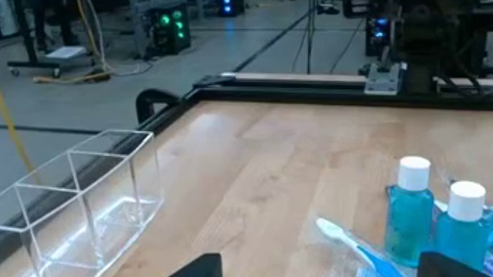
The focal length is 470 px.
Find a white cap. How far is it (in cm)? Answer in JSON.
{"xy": [467, 194], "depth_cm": 31.3}
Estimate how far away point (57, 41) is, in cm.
476.0
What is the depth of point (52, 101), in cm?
357.1
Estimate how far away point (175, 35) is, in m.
4.528
